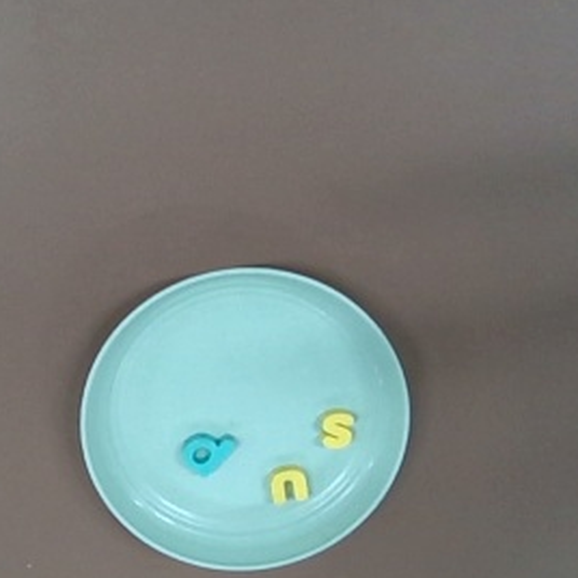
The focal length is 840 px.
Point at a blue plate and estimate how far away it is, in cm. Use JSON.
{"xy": [246, 395], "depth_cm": 52.0}
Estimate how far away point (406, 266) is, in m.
0.497
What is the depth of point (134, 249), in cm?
49.0
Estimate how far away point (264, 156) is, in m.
0.474
